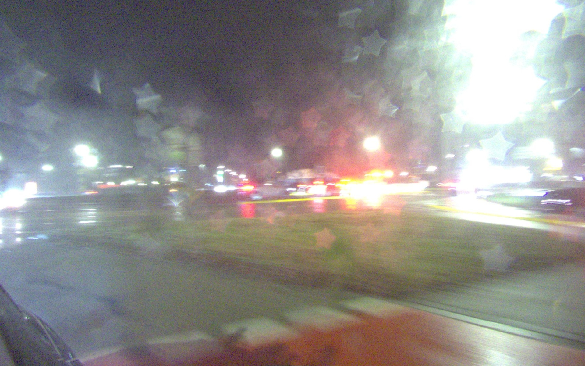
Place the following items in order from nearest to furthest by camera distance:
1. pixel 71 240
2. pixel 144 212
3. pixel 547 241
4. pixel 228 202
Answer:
pixel 547 241, pixel 71 240, pixel 144 212, pixel 228 202

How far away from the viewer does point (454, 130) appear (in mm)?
12608

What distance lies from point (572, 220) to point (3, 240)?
56.6 feet

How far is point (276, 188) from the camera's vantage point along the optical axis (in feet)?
77.8

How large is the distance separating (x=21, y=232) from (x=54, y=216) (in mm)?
5350

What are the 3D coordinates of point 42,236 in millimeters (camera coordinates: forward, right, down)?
(8708, -7030, 1513)

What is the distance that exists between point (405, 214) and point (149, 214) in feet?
38.1

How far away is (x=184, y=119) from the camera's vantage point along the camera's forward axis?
913 cm

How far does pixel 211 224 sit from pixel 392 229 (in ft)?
17.4

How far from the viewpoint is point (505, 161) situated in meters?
32.4

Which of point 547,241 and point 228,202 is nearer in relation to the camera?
point 547,241

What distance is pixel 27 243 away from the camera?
7.94 m

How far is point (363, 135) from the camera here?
13.6 m

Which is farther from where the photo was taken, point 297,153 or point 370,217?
point 297,153

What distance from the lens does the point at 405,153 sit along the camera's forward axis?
145 ft

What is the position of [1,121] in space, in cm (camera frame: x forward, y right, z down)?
(3163, -2986, -613)

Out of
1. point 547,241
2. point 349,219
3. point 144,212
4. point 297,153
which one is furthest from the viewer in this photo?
point 297,153

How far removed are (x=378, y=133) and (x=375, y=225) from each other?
5.96 metres

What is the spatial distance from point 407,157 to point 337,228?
3956cm

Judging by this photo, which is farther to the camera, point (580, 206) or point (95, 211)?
point (95, 211)

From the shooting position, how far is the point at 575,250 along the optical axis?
536 cm

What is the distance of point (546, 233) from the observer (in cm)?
660

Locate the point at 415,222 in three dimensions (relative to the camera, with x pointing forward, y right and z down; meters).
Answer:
(8.68, 3.65, 1.13)
